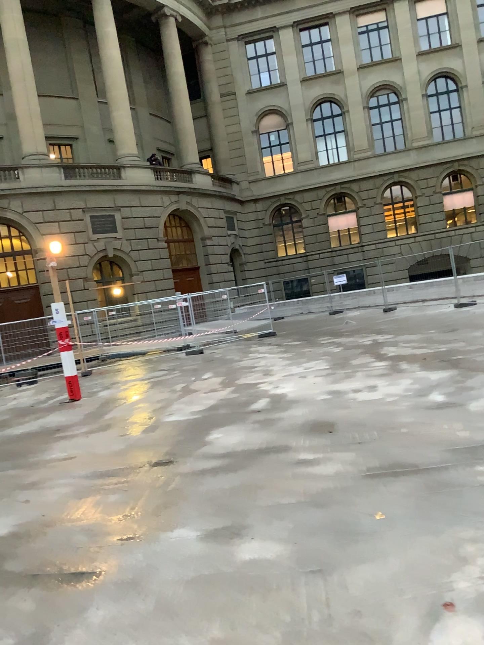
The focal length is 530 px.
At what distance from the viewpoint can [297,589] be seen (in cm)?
255

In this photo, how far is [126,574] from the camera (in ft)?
9.77

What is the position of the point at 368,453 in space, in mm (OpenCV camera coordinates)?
(1049, 1139, 4410)

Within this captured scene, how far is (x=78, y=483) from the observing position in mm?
4785

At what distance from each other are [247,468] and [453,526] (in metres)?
1.91

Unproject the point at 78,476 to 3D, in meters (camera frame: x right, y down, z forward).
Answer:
(-1.52, 1.50, 5.00)

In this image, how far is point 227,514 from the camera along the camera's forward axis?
3.58 meters

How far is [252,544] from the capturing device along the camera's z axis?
308 cm

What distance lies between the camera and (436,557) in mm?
2648

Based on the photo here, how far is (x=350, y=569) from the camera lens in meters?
2.64

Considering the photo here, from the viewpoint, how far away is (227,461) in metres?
4.80

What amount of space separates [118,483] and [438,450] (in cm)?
268

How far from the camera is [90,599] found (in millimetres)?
2770

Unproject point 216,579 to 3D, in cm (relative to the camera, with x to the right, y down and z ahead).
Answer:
(-12, 136, 276)
